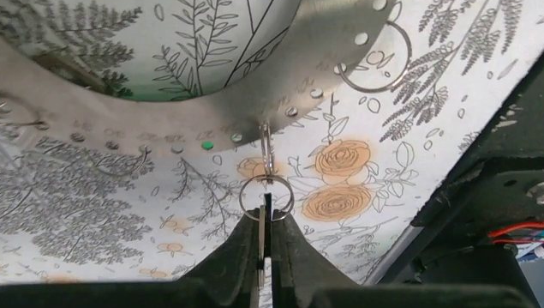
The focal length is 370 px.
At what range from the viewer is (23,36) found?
11.2cm

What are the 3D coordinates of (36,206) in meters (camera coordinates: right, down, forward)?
(-0.116, 0.026, 0.181)

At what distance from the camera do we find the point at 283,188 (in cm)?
18.6

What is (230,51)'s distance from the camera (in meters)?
0.122

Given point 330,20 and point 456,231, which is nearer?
point 330,20

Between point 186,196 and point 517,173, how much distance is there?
0.171m

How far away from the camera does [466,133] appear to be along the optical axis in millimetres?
166

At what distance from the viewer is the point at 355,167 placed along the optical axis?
0.588 feet

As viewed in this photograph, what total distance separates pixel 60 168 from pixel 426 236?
217 mm

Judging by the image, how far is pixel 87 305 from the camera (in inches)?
1.23

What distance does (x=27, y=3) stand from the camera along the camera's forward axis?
0.341ft

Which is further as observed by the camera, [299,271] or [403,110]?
[403,110]

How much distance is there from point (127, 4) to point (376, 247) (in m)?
0.218

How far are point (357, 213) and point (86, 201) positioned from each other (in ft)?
0.481

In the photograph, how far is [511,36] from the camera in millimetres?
127

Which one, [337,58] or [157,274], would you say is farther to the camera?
[157,274]

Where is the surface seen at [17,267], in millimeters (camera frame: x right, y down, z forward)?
(-162, 72, 231)
